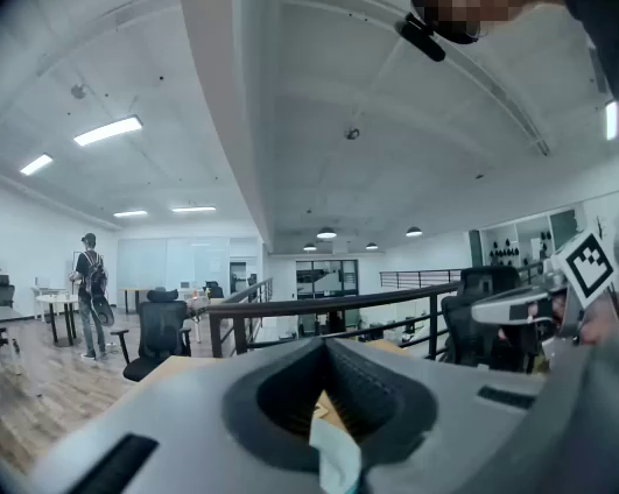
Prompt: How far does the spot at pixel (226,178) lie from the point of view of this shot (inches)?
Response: Maybe 136.7 in.

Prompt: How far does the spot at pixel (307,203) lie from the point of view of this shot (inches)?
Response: Maybe 171.8 in.

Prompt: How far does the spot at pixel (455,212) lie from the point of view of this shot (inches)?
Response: Maybe 161.0 in.

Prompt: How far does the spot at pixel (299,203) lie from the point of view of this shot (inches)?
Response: Maybe 171.9 in.

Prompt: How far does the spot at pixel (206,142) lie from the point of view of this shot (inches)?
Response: Maybe 97.2 in.

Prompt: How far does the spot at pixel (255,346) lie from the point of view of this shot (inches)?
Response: Maybe 34.8 in.

